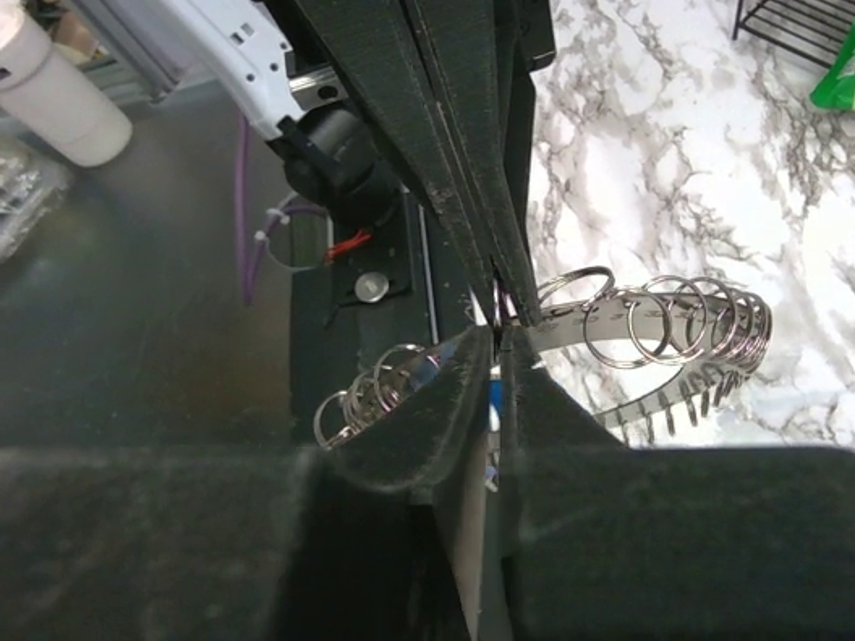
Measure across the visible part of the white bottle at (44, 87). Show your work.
Actual size ≈ 7.4 cm
Endpoints: (14, 116), (70, 64)
Size in pixels = sqrt((70 - 14)^2 + (116 - 64)^2) = 76 px
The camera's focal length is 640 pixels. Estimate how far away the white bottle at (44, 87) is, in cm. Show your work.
Depth = focal length * actual size / size in pixels = 640 * 7.4 / 76 = 62.3 cm
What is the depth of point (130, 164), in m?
0.703
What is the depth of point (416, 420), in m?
0.091
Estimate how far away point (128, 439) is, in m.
0.530
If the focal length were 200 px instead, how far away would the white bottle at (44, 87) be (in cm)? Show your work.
Depth = focal length * actual size / size in pixels = 200 * 7.4 / 76 = 19.5 cm
